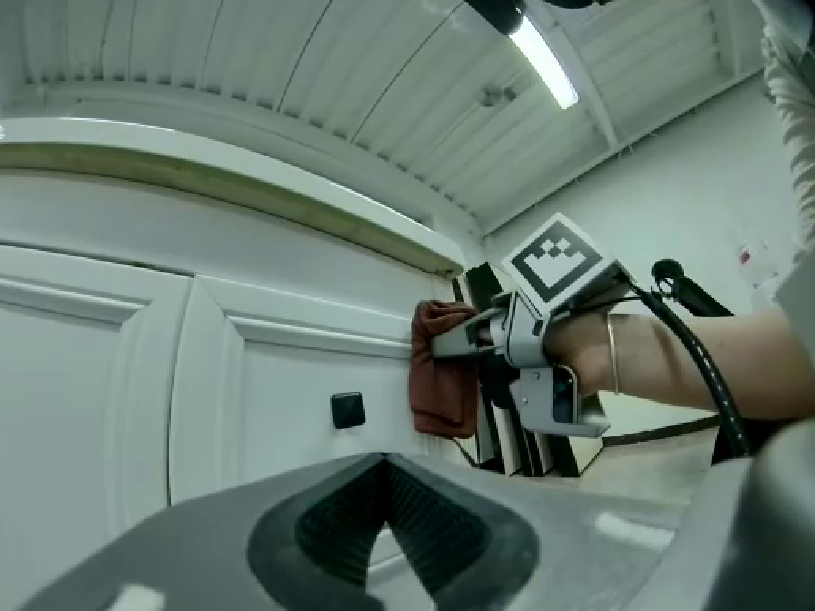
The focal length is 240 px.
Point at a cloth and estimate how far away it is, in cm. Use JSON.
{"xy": [443, 387], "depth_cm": 24.8}
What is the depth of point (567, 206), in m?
1.925
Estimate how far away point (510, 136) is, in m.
1.636
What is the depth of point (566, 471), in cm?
119.6
